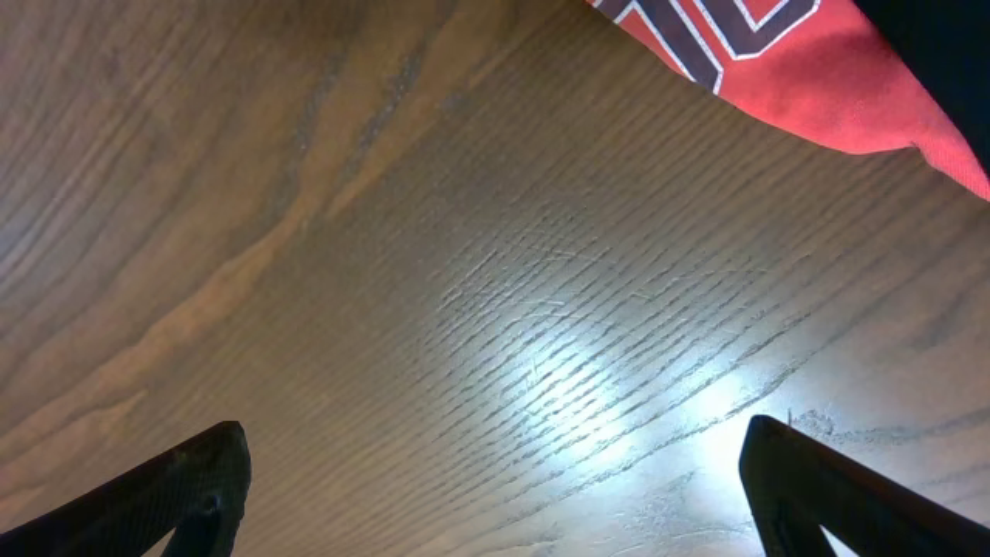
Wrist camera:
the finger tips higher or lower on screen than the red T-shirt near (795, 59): Lower.
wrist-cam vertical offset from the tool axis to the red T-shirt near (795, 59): 6.8 cm up.
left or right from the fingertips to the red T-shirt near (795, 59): Right.
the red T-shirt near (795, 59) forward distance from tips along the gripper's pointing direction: 9.7 cm.
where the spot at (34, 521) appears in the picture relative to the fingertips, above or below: Below.
